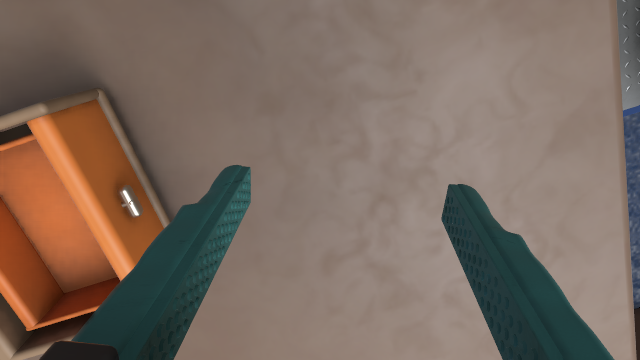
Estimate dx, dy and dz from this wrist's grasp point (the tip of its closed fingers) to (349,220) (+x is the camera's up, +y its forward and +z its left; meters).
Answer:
(-0.023, 0.112, -0.009)

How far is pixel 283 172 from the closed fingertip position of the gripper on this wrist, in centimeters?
10.5

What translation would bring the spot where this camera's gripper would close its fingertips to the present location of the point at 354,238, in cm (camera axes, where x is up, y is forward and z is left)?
(-3.6, 11.7, -1.3)

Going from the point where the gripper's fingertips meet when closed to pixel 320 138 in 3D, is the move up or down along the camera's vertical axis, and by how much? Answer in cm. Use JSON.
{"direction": "up", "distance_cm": 3.2}

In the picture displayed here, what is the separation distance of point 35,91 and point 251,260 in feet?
0.565

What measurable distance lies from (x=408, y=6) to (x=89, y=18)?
0.184 m

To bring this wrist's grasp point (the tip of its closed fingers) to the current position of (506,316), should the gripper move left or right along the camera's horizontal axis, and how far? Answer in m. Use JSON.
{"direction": "right", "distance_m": 0.036}

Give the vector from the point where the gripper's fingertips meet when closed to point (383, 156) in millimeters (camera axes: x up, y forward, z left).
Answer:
(21, 96, -31)

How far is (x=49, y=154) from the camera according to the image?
0.634ft

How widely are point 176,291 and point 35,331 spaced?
0.723 feet

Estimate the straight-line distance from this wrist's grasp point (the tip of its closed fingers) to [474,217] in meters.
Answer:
0.052

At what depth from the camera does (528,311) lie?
0.311ft

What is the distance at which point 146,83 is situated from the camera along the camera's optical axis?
0.797 feet

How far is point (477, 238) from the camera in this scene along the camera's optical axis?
0.126 meters

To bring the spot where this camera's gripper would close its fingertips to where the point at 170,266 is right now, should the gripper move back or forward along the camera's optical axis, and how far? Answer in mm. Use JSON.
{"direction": "back", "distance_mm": 67}

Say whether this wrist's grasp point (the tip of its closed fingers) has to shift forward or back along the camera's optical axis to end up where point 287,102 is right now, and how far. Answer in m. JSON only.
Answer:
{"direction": "forward", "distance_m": 0.082}

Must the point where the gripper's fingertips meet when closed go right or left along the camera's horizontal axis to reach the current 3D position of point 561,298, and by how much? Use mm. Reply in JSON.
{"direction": "right", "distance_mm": 49}

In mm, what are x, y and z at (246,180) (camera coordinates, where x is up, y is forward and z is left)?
(0, 159, 29)

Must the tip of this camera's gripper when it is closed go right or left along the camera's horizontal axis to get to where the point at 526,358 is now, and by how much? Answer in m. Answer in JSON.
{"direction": "right", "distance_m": 0.035}

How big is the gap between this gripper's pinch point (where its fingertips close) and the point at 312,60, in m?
0.108
